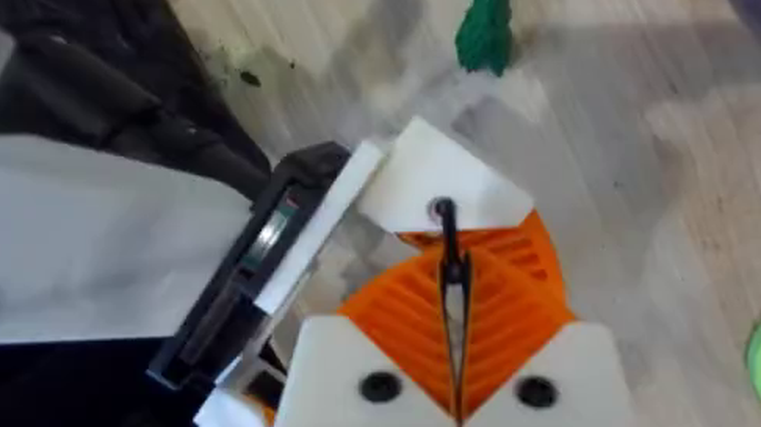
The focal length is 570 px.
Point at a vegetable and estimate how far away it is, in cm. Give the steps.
Position in the image: (487, 25)
Edges: (462, 19), (509, 22)
Apparent span = √((509 − 462)² + (22 − 19)²) = 47 px
Physical span ≈ 2.7 cm
Distance = focal length × physical span ÷ apparent span = 570 × 2.7 ÷ 47 = 32.7 cm
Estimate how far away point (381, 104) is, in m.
0.369
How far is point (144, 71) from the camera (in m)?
0.369
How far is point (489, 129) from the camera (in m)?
0.362
